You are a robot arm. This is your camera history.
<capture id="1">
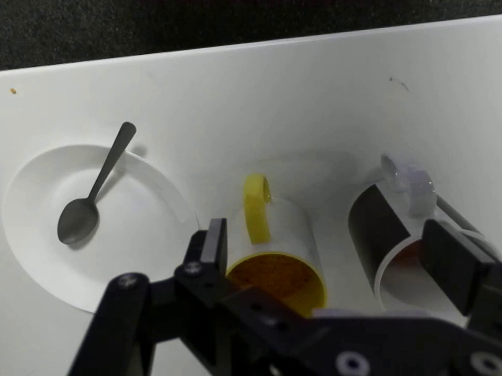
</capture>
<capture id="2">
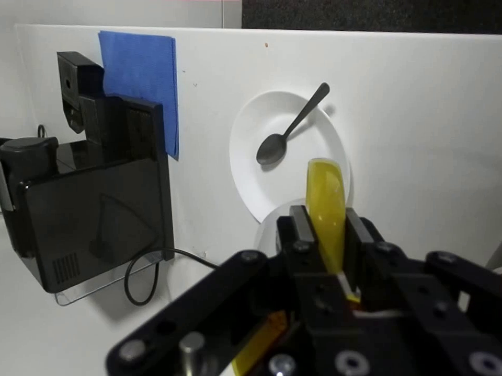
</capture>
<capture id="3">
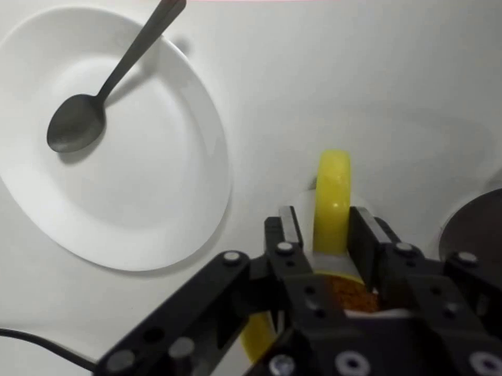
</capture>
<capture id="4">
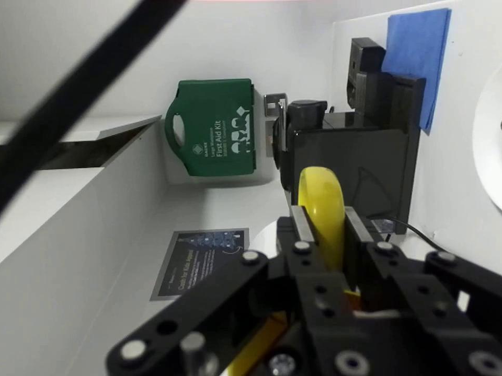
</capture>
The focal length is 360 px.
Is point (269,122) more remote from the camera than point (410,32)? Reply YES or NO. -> YES.
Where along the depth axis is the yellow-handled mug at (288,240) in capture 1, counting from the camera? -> 26.9 centimetres.
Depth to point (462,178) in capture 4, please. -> 53.6 centimetres.
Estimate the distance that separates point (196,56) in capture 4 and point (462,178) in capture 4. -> 98.9 centimetres.
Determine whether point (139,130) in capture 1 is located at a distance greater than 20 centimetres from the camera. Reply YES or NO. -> YES.
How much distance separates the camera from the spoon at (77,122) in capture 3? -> 24.4 centimetres.
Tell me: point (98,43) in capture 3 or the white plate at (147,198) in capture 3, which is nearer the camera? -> Point (98,43) in capture 3.
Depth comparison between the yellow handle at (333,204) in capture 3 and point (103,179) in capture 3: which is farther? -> Point (103,179) in capture 3.
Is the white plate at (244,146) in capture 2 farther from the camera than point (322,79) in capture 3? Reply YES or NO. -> YES.
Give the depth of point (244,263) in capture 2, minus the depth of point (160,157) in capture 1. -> -20.6 centimetres.
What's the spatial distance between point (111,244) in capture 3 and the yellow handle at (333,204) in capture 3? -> 20.0 centimetres.
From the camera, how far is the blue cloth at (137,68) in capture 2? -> 63.3 centimetres.
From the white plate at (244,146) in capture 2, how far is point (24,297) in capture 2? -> 67.9 centimetres.
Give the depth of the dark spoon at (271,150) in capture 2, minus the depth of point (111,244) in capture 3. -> 15.8 centimetres.
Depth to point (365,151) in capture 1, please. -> 31.3 centimetres.
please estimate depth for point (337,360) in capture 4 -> 7.1 centimetres.
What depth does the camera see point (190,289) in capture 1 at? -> 10.5 centimetres.
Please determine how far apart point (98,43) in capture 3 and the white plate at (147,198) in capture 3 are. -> 11.0 centimetres.
